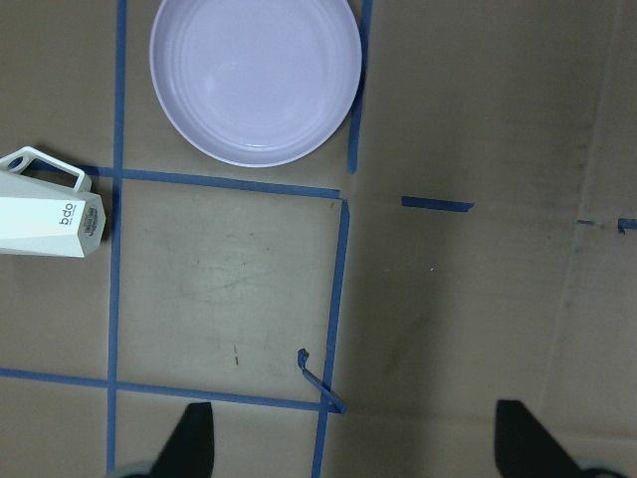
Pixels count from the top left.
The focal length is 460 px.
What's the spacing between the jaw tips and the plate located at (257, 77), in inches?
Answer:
around 14.6 inches
